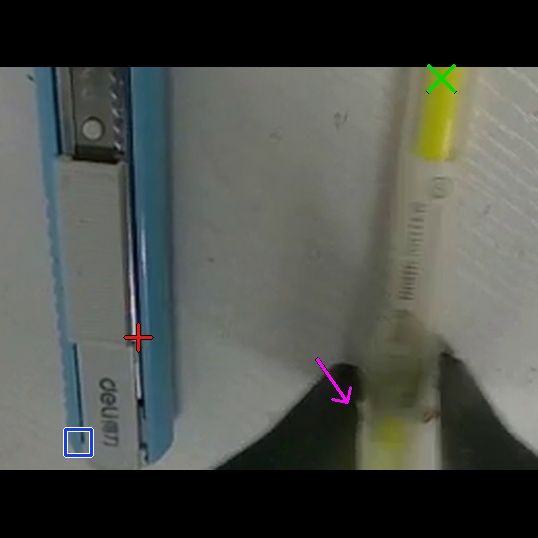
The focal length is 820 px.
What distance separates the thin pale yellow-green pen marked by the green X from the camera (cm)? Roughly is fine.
12 cm
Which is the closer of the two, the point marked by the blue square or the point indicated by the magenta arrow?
the point indicated by the magenta arrow
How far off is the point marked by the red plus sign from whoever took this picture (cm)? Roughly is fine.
15 cm
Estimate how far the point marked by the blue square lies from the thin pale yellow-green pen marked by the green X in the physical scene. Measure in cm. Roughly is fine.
9 cm
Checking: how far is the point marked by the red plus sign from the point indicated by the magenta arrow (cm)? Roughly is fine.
4 cm
